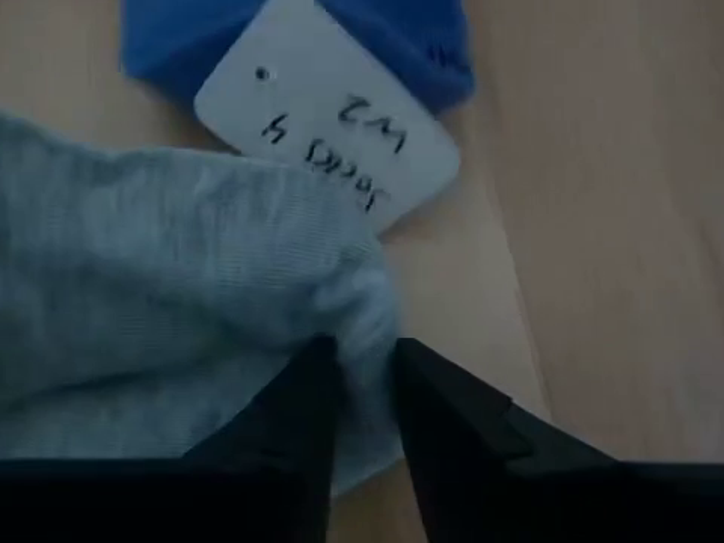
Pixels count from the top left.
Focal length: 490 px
Which of the spot at pixel (156, 251) and the spot at pixel (702, 109) is the camera farther from?
The spot at pixel (702, 109)
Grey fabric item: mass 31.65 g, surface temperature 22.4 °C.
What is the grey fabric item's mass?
The grey fabric item's mass is 31.65 g.
Order the spot at pixel (702, 210) and the spot at pixel (264, 205) by distance to the camera: which is closest?
The spot at pixel (264, 205)
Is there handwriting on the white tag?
Yes, there is.
At what distance from the camera does the grey sock @ (58, 302) appear? A rough figure will do.
98 millimeters
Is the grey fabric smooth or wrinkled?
The grey fabric is wrinkled.
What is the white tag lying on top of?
A blue fabric item
